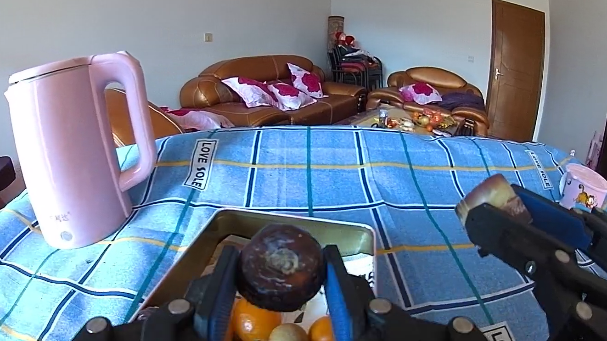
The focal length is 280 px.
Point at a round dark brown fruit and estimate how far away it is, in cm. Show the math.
Pixel: (281, 271)
Edges: (250, 302), (311, 236)
Apparent size = sqrt((311 - 250)**2 + (302 - 236)**2) = 90 px
Physical size ~ 3.6 cm
Distance from the camera = focal length * physical size / apparent size = 280 * 3.6 / 90 = 11.2 cm
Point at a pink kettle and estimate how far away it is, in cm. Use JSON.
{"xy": [76, 181], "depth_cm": 25.5}
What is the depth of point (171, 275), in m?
0.190
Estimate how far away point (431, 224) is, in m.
0.302
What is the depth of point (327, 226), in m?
0.247
